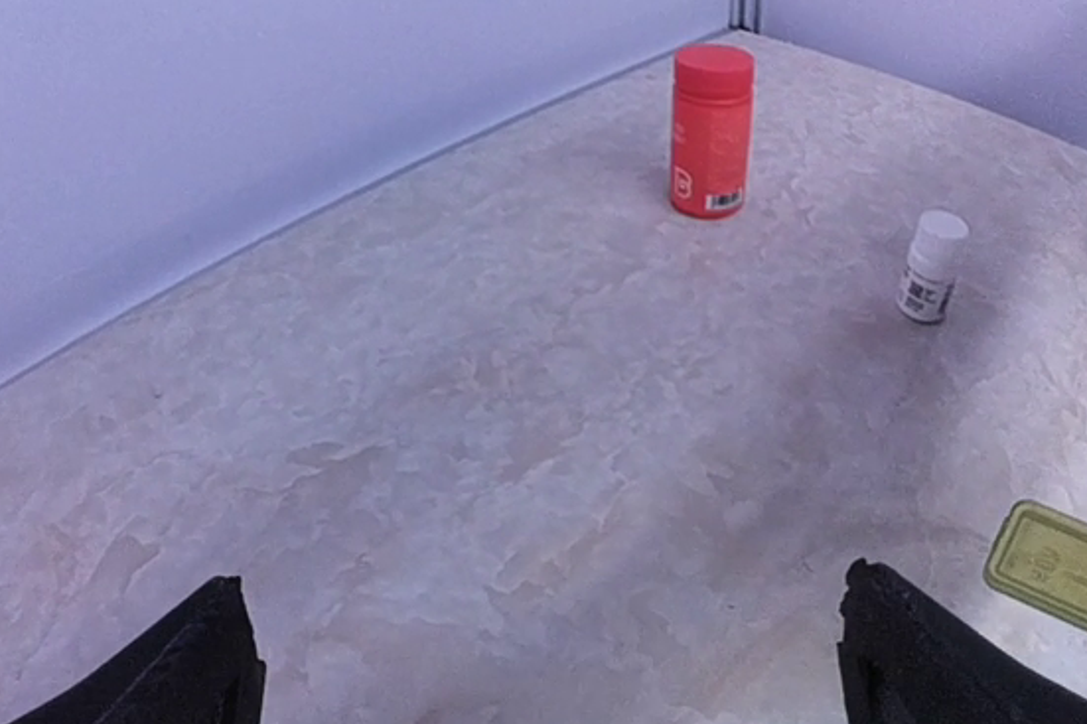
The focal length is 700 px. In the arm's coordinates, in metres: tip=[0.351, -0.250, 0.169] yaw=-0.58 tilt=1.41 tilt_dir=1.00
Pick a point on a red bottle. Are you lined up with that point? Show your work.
Red bottle: at (715, 93)
Spot straight below the gripper: below the image
Gap right in the image ≈ 0.104 m
Gap up in the image ≈ 0.347 m
Image right, in the arm's axes = (cos(yaw), sin(yaw)) = (cos(-0.58), sin(-0.58)) = (0.836, -0.548)
Image up, in the arm's axes = (-sin(yaw), cos(yaw)) = (0.548, 0.836)
Move = gap right × image right + gap up × image up = 0.104 × (0.836, -0.548) + 0.347 × (0.548, 0.836) = (0.277, 0.233) m
Goal = tip + move = (0.351, -0.250) + (0.277, 0.233) = (0.628, -0.017) m
Length of the move = √(0.277² + 0.233²) = 0.362 m
Lined up (within 0.02 m)? 0.362 ≥ 0.02, so no
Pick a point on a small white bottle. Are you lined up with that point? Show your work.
Small white bottle: at (928, 281)
Spot straight below the gripper: below the image
Gap right in the image ≈ 0.207 m
Gap up in the image ≈ 0.231 m
Image right, in the arm's axes = (cos(yaw), sin(yaw)) = (cos(-0.58), sin(-0.58)) = (0.836, -0.548)
Image up, in the arm's axes = (-sin(yaw), cos(yaw)) = (0.548, 0.836)
Move = gap right × image right + gap up × image up = 0.207 × (0.836, -0.548) + 0.231 × (0.548, 0.836) = (0.300, 0.080) m
Goal = tip + move = (0.351, -0.250) + (0.300, 0.080) = (0.651, -0.170) m
Length of the move = √(0.300² + 0.080²) = 0.310 m
Lined up (within 0.02 m)? 0.310 ≥ 0.02, so no
